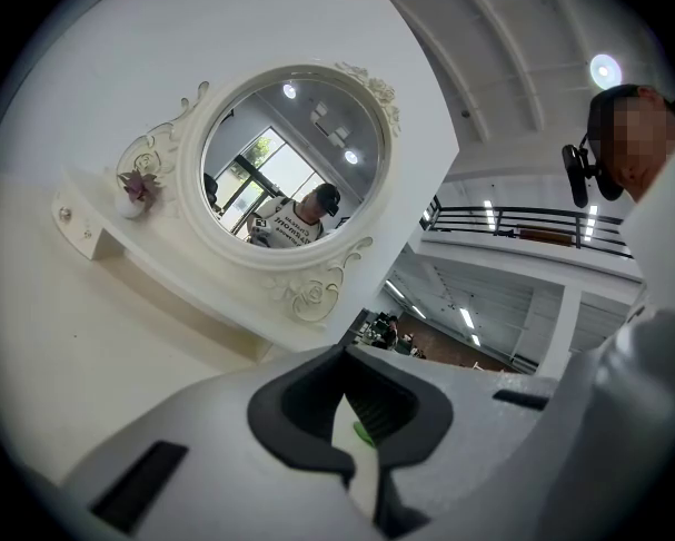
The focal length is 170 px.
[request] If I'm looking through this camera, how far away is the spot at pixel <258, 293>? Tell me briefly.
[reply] The depth is 38.7 cm.
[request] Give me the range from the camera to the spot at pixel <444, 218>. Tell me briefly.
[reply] 327.3 cm from the camera.
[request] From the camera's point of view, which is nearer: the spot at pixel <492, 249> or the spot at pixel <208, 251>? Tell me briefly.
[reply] The spot at pixel <208, 251> sits closer.
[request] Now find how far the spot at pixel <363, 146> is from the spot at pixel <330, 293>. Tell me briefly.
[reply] My estimate is 46.9 cm.
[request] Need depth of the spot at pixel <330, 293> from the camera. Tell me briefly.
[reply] Around 47.2 cm.
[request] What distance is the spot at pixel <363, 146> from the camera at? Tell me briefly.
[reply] Roughly 45.1 cm from the viewpoint.
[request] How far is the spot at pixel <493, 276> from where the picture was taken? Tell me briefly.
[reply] It's about 204.0 cm away.
